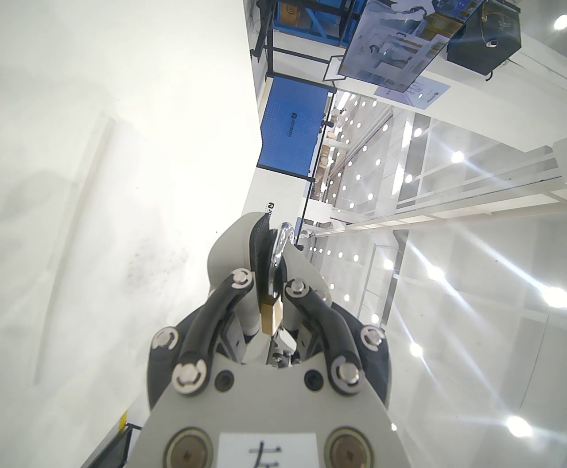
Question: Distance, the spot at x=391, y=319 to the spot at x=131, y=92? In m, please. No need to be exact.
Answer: 5.6 m.

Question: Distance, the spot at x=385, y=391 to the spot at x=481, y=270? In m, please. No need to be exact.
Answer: 4.8 m.

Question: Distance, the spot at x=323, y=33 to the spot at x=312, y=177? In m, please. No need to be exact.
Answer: 1.7 m.

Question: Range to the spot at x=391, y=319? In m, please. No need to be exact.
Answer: 4.6 m.

